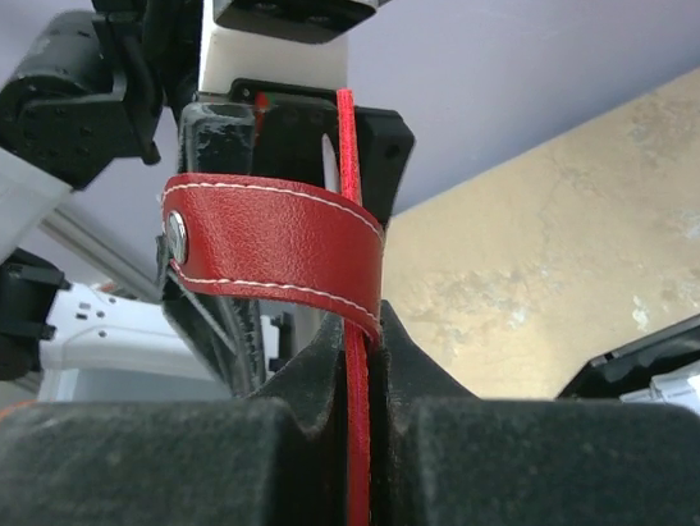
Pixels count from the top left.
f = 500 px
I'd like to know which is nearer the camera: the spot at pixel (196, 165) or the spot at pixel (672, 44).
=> The spot at pixel (196, 165)
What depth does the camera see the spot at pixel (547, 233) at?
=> 23.7 inches
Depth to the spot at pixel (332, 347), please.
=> 4.1 inches
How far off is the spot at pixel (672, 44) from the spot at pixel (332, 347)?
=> 30.0 inches
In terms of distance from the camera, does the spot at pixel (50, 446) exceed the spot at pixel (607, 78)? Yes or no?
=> No
